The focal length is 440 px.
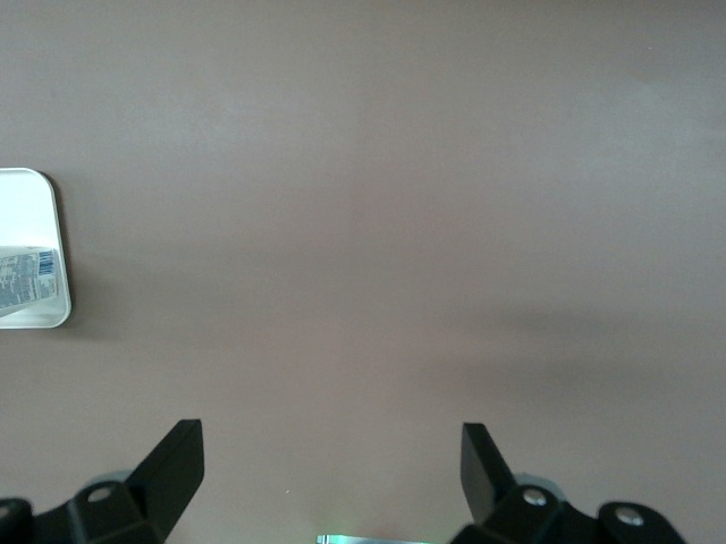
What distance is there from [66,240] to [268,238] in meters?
0.28

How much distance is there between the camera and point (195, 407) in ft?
2.11

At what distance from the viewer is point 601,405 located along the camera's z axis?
62.4 centimetres

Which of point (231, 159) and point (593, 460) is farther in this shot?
point (593, 460)

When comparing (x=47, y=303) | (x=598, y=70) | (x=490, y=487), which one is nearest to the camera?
(x=490, y=487)

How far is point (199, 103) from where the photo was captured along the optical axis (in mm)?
564

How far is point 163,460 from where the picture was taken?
0.400ft

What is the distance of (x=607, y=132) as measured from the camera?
1.823 ft

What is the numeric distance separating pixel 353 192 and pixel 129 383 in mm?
430

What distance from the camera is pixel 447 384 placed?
2.050 feet

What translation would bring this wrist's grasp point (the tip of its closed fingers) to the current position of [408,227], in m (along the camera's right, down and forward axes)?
(0.068, -0.122, 0.422)

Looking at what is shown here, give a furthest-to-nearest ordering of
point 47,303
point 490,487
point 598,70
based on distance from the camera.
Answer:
point 47,303 > point 598,70 > point 490,487

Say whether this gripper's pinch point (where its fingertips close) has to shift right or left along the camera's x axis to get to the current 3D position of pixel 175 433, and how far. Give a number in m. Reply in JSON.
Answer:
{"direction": "left", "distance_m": 0.049}

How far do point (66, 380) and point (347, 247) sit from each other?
46.3cm

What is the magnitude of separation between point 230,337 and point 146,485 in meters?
0.53

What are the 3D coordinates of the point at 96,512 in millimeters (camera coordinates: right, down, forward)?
(-61, 55, 99)

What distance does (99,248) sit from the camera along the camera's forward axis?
60.4 centimetres

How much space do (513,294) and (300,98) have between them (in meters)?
0.38

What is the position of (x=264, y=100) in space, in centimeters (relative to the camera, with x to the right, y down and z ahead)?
(-12.9, -22.3, 56.1)

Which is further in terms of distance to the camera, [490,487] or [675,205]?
[675,205]

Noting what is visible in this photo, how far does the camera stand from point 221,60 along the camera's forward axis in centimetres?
55.4

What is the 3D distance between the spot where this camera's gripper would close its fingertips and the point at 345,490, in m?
0.56

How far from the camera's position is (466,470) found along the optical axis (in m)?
0.14

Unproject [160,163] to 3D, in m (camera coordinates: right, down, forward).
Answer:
(-0.273, -0.146, 0.580)

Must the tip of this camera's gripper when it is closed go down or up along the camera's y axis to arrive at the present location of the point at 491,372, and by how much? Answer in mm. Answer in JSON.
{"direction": "down", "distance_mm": 80}

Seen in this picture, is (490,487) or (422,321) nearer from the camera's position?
(490,487)

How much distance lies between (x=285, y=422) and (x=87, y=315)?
32.2 cm
